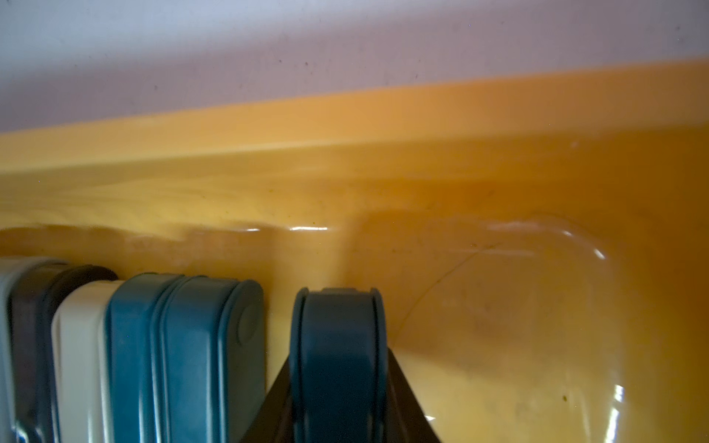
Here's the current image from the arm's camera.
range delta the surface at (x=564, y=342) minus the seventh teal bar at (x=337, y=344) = 24 millimetres
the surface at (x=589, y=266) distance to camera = 95 millimetres
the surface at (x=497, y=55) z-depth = 95 millimetres
